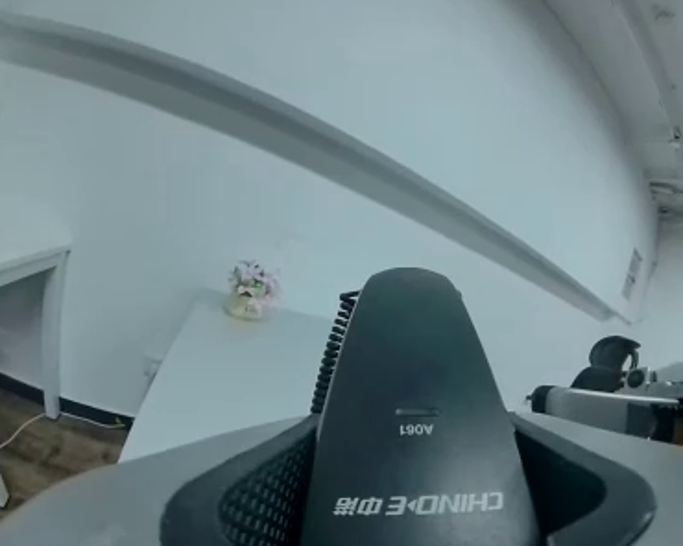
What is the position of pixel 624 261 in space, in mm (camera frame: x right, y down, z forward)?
(2713, -141, 1840)

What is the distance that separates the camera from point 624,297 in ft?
6.52

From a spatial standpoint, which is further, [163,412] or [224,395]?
[224,395]

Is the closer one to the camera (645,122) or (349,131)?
(349,131)

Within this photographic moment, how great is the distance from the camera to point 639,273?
2.04 meters

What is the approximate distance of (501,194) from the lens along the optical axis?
121.7cm

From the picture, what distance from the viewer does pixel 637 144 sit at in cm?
156.0

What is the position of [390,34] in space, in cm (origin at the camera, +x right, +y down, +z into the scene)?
(14.7, -97.0, 92.1)

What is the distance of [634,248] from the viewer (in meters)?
1.88

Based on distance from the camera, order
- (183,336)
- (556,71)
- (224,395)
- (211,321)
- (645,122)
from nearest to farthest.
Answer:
(224,395), (183,336), (211,321), (556,71), (645,122)

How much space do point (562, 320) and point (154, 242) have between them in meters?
2.69

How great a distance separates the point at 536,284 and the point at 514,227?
2.157ft

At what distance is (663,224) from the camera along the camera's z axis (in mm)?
2058

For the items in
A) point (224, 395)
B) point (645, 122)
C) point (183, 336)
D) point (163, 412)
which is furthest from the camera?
point (645, 122)

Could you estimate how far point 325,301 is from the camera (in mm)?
1211

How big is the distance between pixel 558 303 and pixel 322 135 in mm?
2076

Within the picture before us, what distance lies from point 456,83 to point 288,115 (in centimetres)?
75.0

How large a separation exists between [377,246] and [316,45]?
837mm

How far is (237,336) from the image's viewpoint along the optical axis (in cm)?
77.0

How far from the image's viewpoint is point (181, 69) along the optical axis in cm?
82.8

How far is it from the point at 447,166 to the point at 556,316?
5.432ft

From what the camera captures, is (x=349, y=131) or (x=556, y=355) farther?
(x=556, y=355)

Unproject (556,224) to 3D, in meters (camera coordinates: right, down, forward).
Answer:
(1.318, -0.323, 1.393)
